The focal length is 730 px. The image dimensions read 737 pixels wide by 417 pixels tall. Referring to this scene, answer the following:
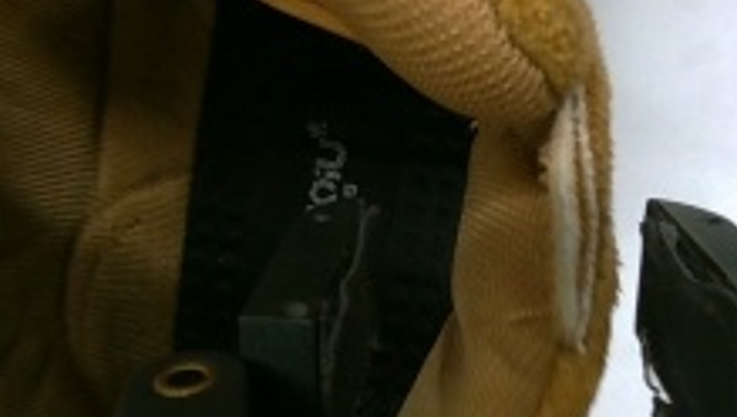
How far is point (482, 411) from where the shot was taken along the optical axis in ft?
0.280

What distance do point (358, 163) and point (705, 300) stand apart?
0.360 ft

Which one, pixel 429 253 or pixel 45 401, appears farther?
pixel 429 253

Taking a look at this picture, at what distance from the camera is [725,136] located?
0.693 ft

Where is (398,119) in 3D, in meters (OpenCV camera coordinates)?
(0.008, -0.021, 0.175)

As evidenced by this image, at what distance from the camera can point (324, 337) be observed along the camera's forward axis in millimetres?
75

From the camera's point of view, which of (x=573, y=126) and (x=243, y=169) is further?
(x=243, y=169)

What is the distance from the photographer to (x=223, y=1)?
17.7 cm

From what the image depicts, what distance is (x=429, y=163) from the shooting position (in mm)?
175

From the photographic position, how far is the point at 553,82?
0.065 metres

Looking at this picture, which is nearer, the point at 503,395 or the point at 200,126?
the point at 503,395

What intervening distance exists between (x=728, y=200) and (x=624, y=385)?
0.220 ft

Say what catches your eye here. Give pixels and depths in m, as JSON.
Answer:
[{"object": "collar wall", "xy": [563, 223], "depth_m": 0.070}]

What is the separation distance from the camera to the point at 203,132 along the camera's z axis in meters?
0.181

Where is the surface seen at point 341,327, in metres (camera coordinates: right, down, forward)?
(-0.003, 0.013, 0.080)

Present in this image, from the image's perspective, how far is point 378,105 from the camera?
0.175 m

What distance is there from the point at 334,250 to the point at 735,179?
0.172 m

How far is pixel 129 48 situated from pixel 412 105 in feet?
0.206
